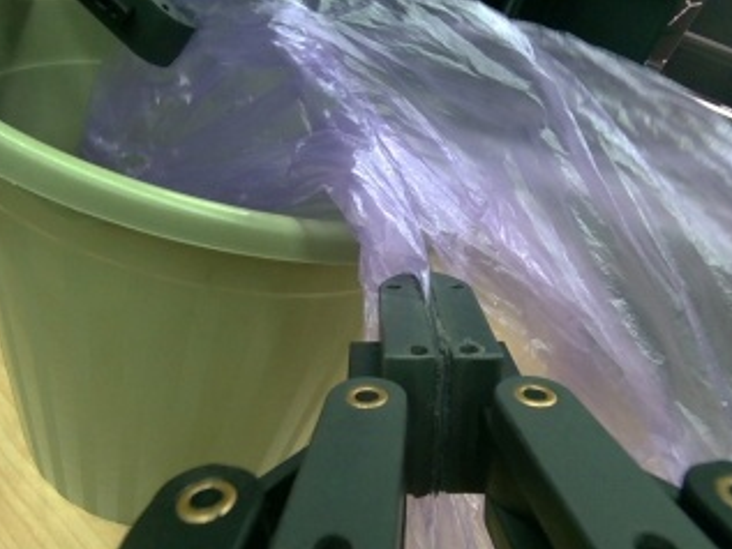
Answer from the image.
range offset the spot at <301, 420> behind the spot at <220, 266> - 0.06 m.
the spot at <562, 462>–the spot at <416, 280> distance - 0.06 m.
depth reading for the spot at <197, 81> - 0.19 m.
